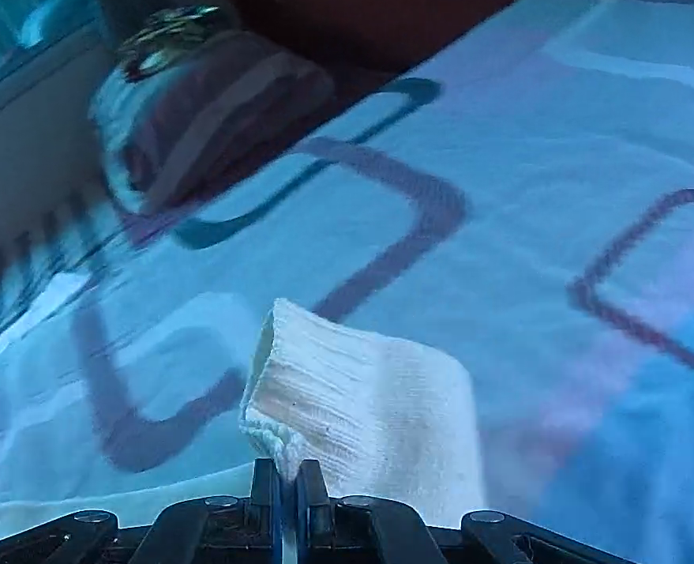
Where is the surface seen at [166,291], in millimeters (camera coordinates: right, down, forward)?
(-127, 6, 404)

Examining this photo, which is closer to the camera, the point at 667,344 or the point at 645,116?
the point at 667,344

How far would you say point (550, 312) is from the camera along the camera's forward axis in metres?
0.252

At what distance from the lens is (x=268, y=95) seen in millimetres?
1225

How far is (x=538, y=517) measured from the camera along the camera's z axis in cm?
18.3

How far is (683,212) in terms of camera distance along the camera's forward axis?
264mm

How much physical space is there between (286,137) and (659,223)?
105.4 cm

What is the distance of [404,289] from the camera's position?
304 mm

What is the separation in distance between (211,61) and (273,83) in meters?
0.146

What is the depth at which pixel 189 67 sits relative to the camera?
1.200 metres

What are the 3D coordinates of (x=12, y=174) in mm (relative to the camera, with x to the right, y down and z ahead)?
(-1049, -362, 1642)

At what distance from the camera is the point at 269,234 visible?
15.92 inches

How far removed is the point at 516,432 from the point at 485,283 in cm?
9.0

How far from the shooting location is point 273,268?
0.369 meters

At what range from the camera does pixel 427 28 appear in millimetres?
1071

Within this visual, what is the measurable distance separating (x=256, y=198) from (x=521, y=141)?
20.6cm

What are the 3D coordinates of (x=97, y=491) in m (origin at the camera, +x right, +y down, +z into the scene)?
(-0.128, 0.108, 0.273)

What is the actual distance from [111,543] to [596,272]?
24.1 centimetres

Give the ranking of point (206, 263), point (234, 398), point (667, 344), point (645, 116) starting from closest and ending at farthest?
point (667, 344) → point (234, 398) → point (645, 116) → point (206, 263)

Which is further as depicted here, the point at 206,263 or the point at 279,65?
the point at 279,65

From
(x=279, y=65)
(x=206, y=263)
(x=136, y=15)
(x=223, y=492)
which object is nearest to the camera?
(x=223, y=492)

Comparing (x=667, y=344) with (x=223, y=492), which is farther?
(x=223, y=492)

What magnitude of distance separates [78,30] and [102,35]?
0.086 meters
